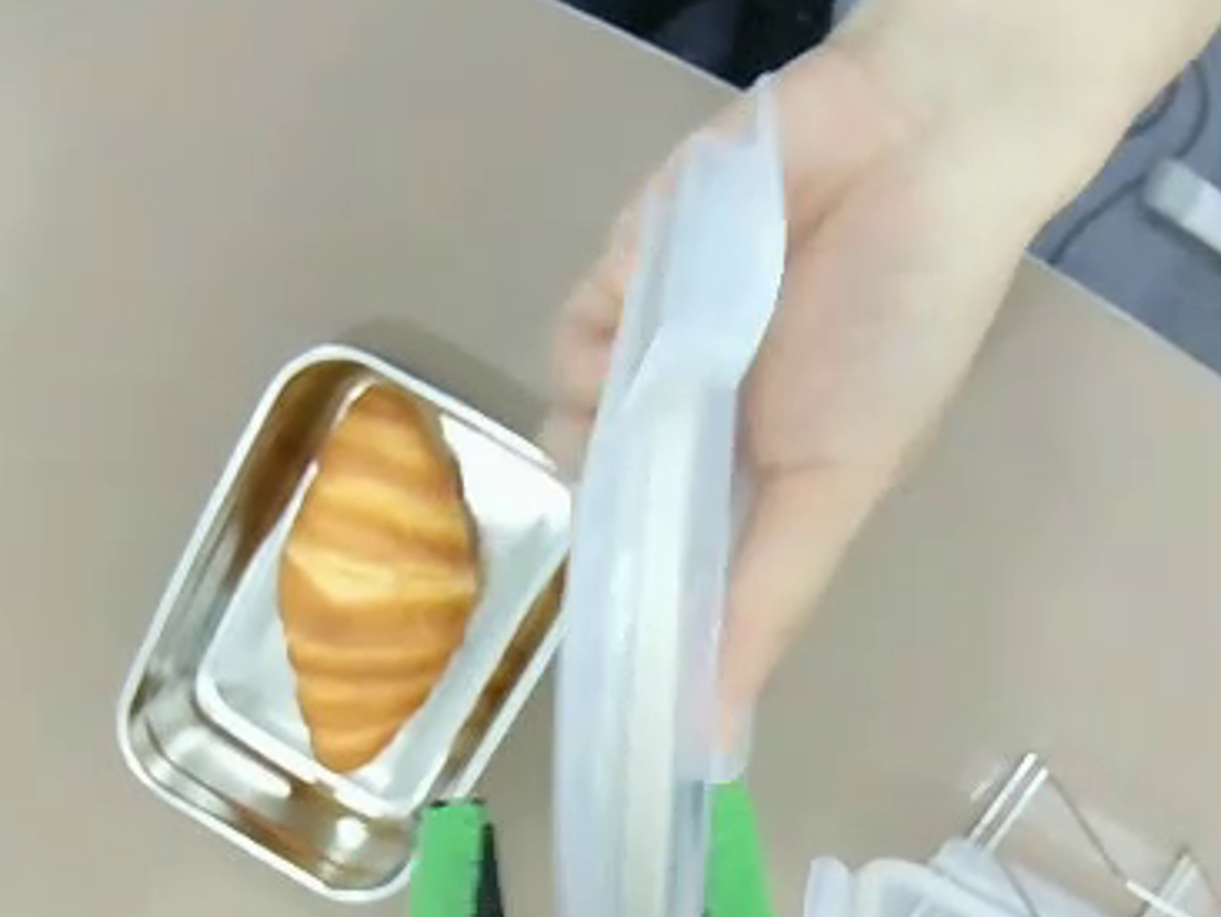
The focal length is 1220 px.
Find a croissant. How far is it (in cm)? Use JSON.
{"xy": [381, 575], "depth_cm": 41.3}
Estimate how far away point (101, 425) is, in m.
0.455
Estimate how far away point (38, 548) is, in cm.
47.1
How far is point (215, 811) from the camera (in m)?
0.445
